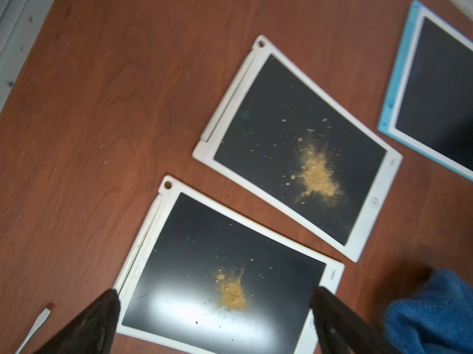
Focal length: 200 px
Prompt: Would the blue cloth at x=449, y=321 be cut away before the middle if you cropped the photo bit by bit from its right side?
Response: Yes.

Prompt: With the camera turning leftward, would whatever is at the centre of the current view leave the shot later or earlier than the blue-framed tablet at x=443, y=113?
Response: Later.

